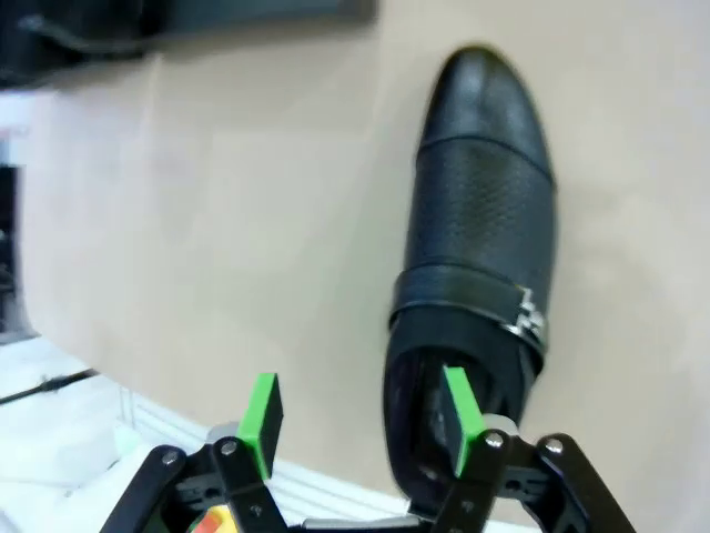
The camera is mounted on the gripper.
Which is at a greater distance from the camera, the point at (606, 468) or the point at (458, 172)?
the point at (606, 468)
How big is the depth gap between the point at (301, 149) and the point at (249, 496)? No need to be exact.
20 centimetres
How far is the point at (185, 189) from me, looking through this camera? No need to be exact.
33 centimetres
